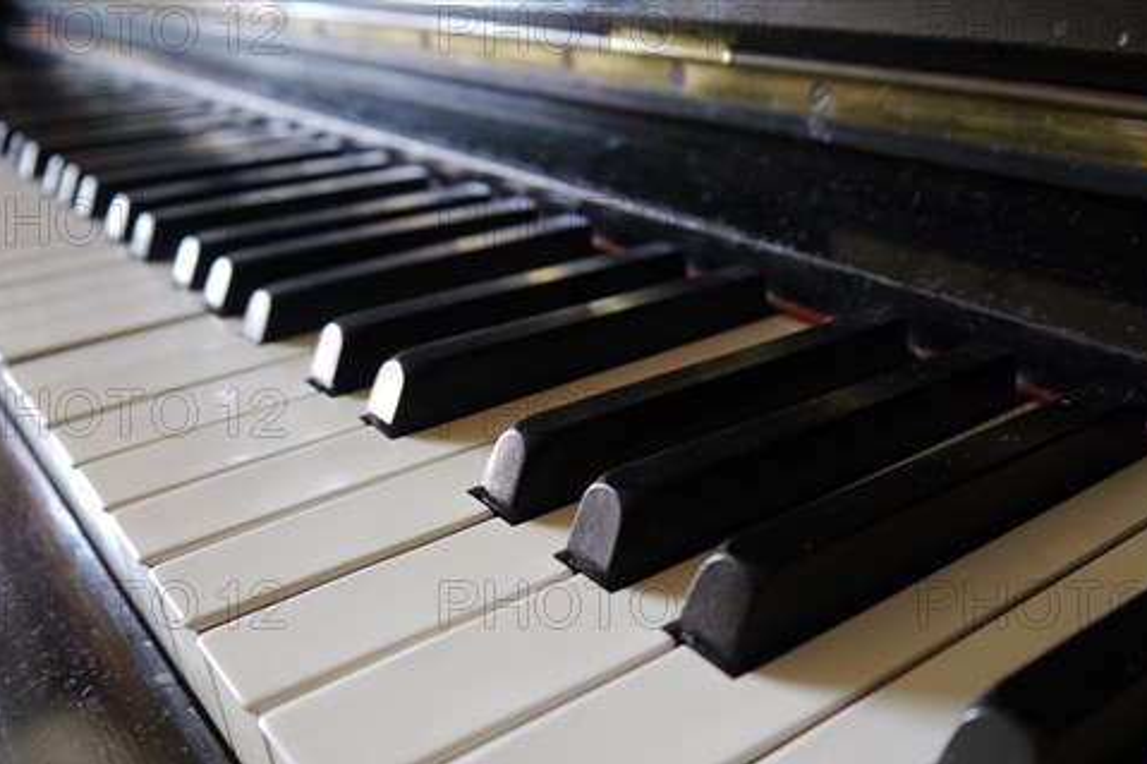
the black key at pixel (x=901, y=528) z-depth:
259 mm
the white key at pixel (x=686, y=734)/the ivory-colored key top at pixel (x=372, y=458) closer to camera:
The white key
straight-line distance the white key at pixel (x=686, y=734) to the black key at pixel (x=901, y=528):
47 mm
